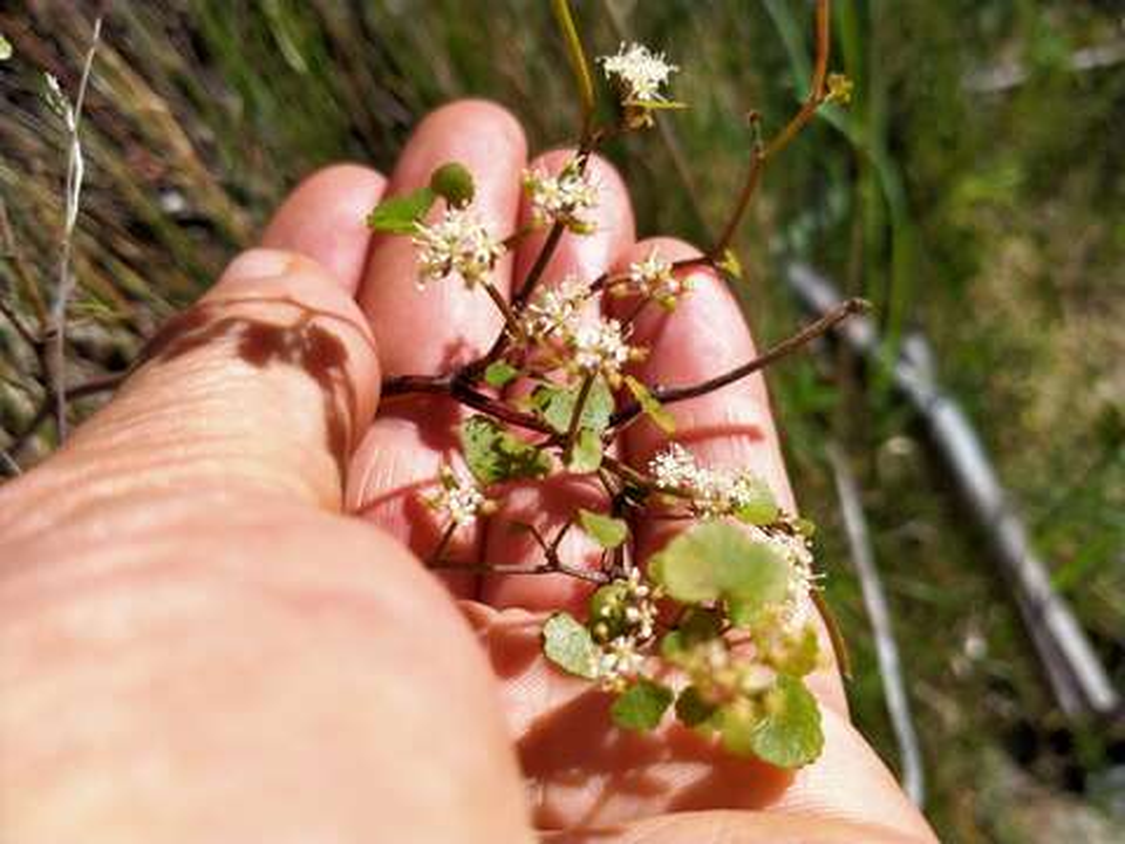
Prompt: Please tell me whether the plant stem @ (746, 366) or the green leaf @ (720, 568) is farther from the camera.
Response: The plant stem.

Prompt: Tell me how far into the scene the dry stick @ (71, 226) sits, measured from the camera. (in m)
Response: 0.251 meters.

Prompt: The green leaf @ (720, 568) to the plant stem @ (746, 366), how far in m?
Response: 0.049 meters.

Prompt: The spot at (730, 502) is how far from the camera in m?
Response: 0.260 meters.

